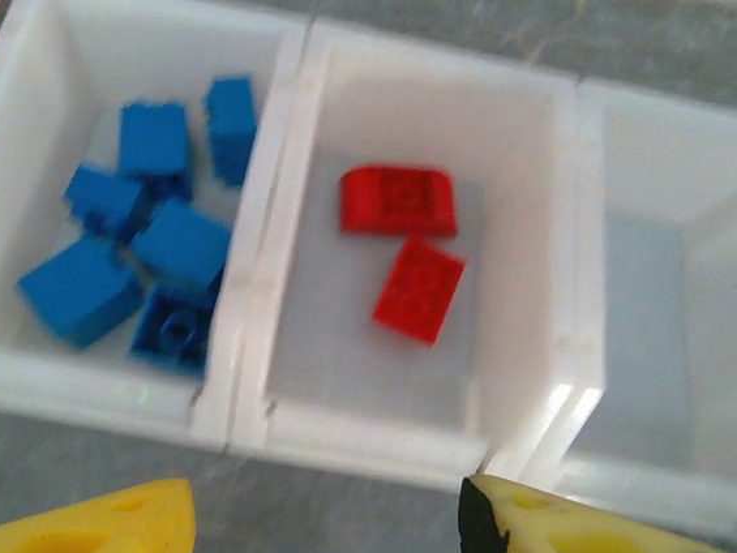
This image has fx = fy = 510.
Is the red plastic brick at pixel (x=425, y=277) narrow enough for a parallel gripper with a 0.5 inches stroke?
No

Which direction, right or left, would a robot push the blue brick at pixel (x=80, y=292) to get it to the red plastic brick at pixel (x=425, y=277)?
right

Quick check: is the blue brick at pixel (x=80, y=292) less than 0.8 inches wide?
No

